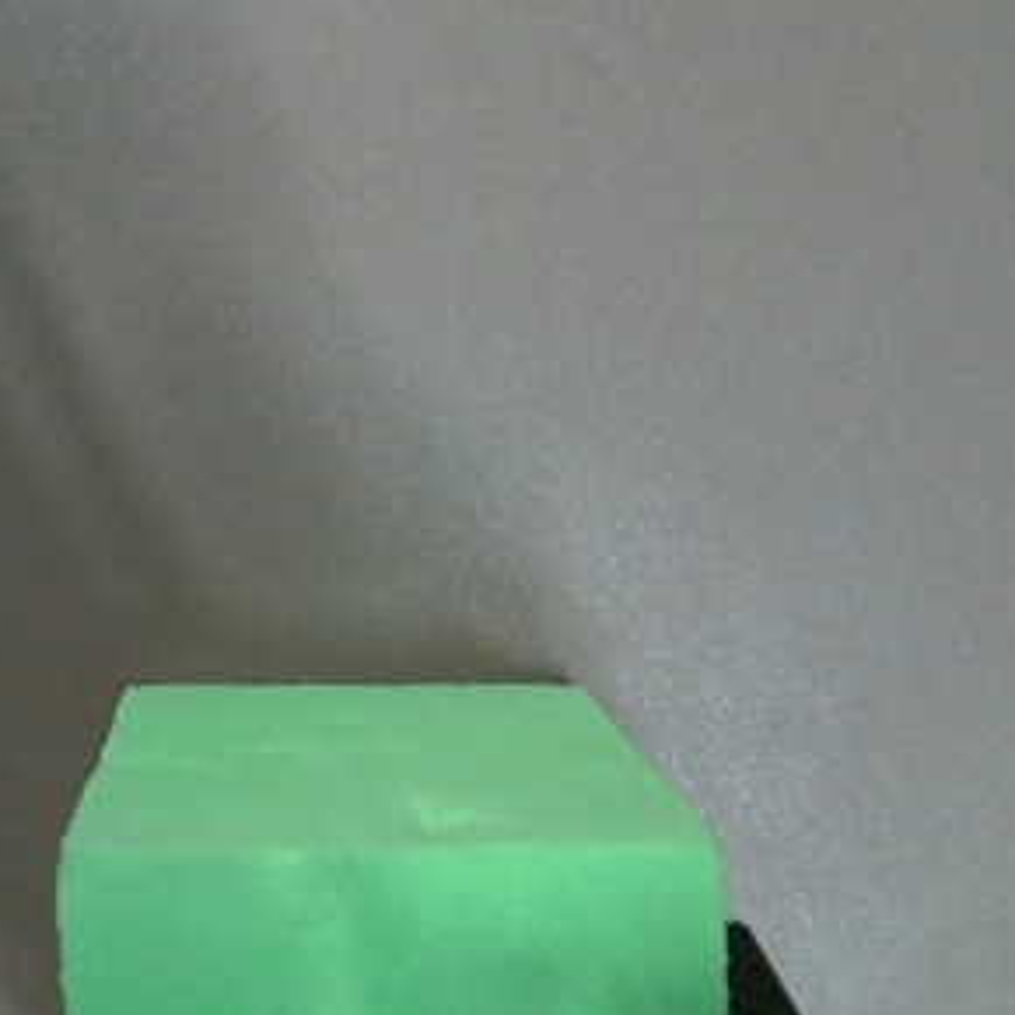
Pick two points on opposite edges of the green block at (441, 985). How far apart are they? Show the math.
Physical span: about 5.8 cm
Edge pixels: (64, 985), (722, 985)
Span in the image = 722 - 64 = 658 px
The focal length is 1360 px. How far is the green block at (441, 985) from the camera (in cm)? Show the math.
Depth = focal length * physical span / span in the image = 1360 * 5.8 / 658 = 12.0 cm
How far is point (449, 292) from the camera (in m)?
0.174
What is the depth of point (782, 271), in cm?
17.9
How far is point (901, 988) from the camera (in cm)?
18.6
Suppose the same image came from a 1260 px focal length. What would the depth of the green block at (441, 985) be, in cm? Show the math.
Depth = focal length * physical span / span in the image = 1260 * 5.8 / 658 = 11.1 cm
